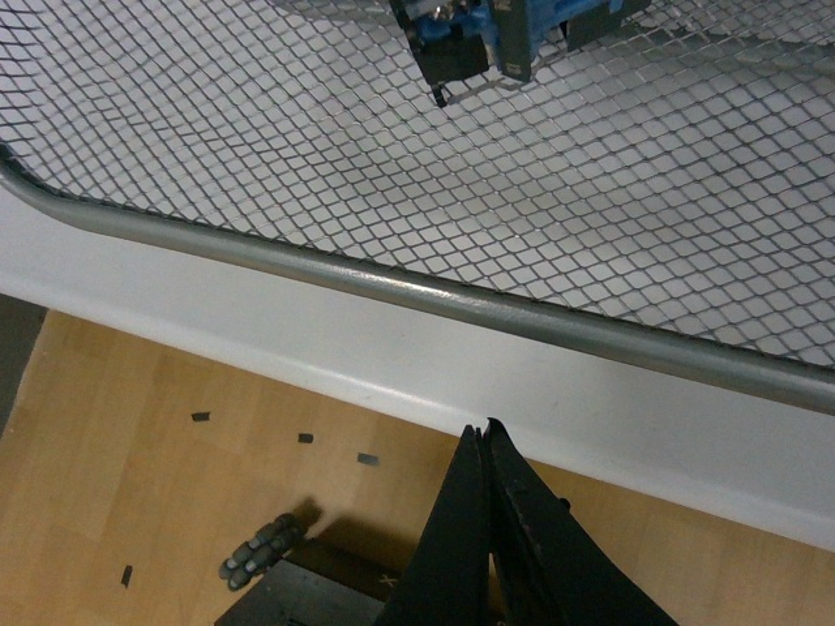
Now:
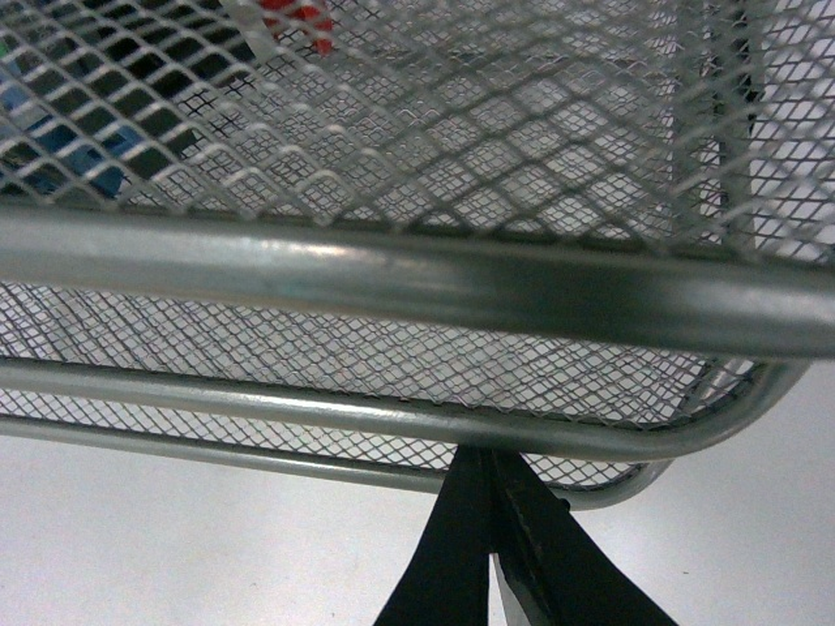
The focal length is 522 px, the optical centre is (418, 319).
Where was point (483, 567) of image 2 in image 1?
on the gripper
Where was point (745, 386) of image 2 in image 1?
on the gripper
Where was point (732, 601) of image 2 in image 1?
out of view
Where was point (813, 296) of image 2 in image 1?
out of view
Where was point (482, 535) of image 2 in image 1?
on the gripper
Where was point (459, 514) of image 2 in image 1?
on the gripper
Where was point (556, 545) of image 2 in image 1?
on the gripper
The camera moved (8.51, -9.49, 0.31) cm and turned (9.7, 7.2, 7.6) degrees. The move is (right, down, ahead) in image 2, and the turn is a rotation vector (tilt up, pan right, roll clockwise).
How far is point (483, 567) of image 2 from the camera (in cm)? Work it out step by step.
Match in image 1: it moves with the camera, so can't triangulate
Depth ≈ 6.5 cm
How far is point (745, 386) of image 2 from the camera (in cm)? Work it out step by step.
Match in image 1: it moves with the camera, so can't triangulate
Depth ≈ 8.5 cm
